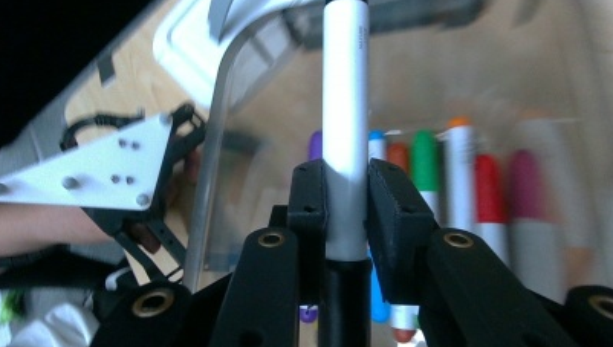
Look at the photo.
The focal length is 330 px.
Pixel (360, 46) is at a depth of 10 centimetres.
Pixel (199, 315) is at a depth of 6 centimetres.
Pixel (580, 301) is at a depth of 6 centimetres.
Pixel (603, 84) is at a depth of 22 centimetres.
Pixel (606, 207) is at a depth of 20 centimetres.
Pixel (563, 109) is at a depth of 23 centimetres.
